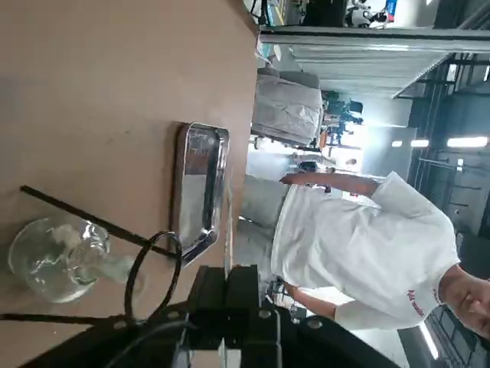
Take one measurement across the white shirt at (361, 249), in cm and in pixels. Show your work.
Actual size ≈ 41.4 cm
Edge pixels: (334, 285), (410, 186)
Size in the image = √((410 − 334)² + (285 − 186)²) = 125 px
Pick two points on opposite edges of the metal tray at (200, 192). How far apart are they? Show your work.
Actual size ≈ 27.0 cm
Edge pixels: (189, 263), (205, 124)
Size in the image = √((205 − 189)² + (263 − 124)²) = 140 px
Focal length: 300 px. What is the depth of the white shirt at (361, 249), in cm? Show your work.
Distance = focal length × actual size / size in the image = 300 × 41.4 / 125 = 99.4 cm
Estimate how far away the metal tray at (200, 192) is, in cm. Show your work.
Distance = focal length × actual size / size in the image = 300 × 27.0 / 140 = 57.9 cm
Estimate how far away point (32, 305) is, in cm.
28.0
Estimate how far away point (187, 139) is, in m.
0.525
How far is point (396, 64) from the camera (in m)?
4.635
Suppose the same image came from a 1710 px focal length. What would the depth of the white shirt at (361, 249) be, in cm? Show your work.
Distance = focal length × actual size / size in the image = 1710 × 41.4 / 125 = 566.4 cm
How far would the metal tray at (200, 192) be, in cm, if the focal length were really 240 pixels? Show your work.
Distance = focal length × actual size / size in the image = 240 × 27.0 / 140 = 46.3 cm
